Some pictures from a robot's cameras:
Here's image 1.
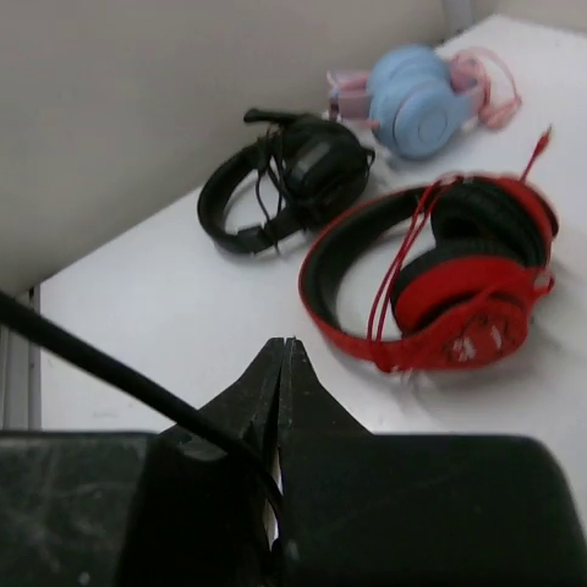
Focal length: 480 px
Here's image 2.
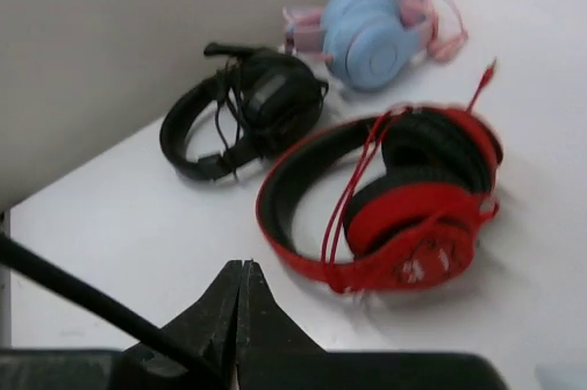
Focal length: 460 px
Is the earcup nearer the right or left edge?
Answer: Right
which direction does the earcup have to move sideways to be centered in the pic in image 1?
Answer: Left
